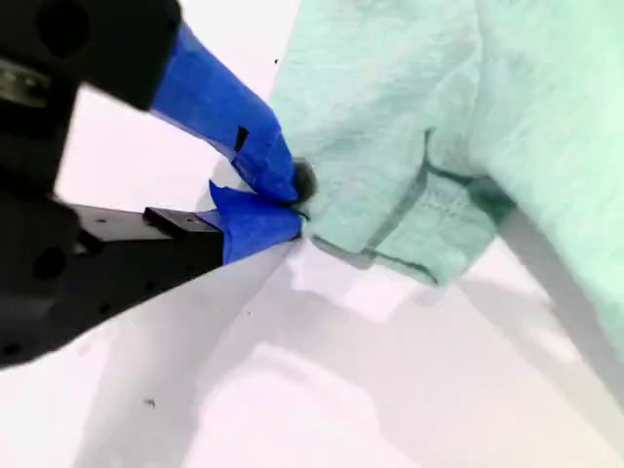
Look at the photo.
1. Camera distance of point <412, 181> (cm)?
Its depth is about 12.0 cm.
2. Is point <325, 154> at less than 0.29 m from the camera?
Yes
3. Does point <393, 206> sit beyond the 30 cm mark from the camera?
No
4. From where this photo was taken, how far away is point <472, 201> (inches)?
The depth is 4.5 in.
